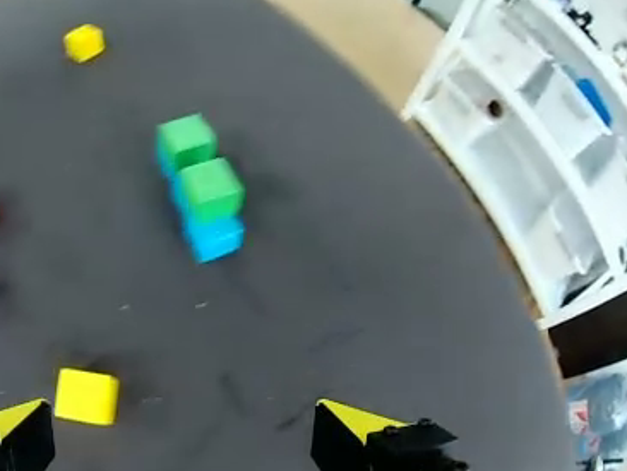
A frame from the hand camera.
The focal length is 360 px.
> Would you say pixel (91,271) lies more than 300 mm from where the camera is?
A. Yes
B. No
B. No
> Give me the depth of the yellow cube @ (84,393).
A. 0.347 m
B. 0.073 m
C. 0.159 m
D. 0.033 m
C. 0.159 m
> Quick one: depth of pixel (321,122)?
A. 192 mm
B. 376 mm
B. 376 mm
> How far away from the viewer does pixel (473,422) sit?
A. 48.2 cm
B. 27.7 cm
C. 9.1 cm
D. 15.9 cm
B. 27.7 cm
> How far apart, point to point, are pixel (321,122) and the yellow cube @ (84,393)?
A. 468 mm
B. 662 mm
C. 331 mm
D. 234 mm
C. 331 mm
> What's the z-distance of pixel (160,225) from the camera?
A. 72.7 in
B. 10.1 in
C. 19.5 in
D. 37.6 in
B. 10.1 in
